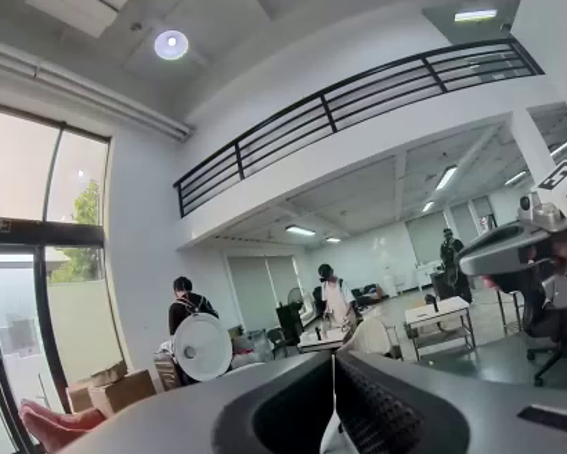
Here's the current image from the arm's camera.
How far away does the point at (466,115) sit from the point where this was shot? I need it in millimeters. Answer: about 1671 mm
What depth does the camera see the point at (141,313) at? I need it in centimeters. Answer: about 275.9 cm
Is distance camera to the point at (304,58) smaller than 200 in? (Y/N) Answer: Y
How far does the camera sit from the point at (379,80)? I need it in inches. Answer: about 93.8 in
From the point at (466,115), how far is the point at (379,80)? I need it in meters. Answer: about 1.260 m
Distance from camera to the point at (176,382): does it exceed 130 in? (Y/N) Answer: N
